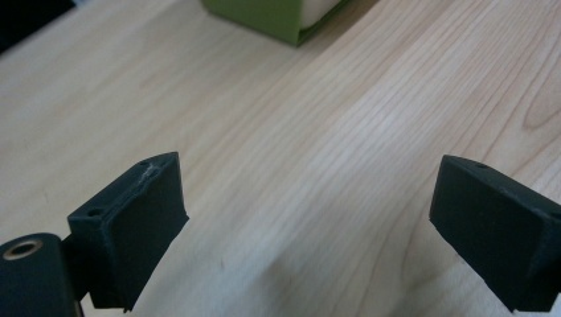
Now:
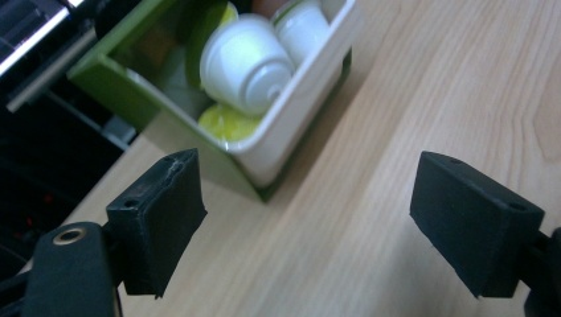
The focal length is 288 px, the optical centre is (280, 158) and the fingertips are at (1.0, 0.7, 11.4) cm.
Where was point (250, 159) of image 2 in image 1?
out of view
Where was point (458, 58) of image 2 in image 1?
out of view
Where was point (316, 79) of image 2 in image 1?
out of view
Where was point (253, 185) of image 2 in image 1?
[300, 24]
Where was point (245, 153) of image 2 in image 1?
out of view
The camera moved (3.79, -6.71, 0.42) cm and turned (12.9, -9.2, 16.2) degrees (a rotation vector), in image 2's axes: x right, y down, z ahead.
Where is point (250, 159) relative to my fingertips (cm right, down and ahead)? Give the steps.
Match in image 1: out of view, so can't triangulate
Depth by eye ≈ 14.8 cm
Right of the camera = (x - centre x) * depth / focal length = (250 - 280) * 14.8 / 288 = -1.5 cm
Down from the camera = (y - centre y) * depth / focal length = (159 - 158) * 14.8 / 288 = 0.1 cm
From the fingertips = (right, down, depth) - fingertips = (-1.5, 0.1, 14.8) - (1.0, 0.7, 11.4) = (-2.5, -0.6, 3.4) cm
Would closing now pinch that exact spot? no
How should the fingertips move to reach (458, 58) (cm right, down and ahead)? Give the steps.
Match in image 1: out of view, so can't triangulate
Depth by eye ≈ 18.5 cm
Right of the camera = (x - centre x) * depth / focal length = (458 - 280) * 18.5 / 288 = 11.4 cm
Down from the camera = (y - centre y) * depth / focal length = (58 - 158) * 18.5 / 288 = -6.4 cm
From the fingertips = (right, down, depth) - fingertips = (11.4, -6.4, 18.5) - (1.0, 0.7, 11.4) = (10.4, -7.1, 7.1) cm
Would closing now pinch that exact spot? no
